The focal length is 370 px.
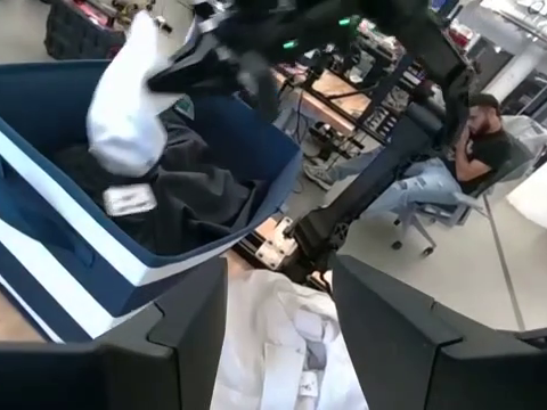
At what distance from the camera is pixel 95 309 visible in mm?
335

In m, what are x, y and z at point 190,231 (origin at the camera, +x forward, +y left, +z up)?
(0.439, 0.100, -0.032)

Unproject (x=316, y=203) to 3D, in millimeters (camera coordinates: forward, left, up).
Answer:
(2802, -312, 12)

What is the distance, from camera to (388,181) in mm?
602

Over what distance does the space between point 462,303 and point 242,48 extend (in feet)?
9.628

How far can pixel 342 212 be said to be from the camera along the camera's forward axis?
651 millimetres

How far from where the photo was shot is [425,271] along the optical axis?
2843 millimetres

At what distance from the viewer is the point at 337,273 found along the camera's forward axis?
0.336 ft

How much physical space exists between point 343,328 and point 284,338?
498 mm

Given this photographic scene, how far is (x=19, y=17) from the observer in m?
2.657

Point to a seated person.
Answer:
(463, 148)

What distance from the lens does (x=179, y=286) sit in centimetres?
8.1

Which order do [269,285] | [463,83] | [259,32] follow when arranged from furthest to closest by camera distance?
[269,285] > [463,83] > [259,32]

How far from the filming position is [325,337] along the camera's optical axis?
58.2 centimetres

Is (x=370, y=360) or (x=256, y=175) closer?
(x=370, y=360)

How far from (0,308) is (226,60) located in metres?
0.404

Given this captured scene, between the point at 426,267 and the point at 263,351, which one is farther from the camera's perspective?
the point at 426,267

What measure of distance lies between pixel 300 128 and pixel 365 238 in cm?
94.7
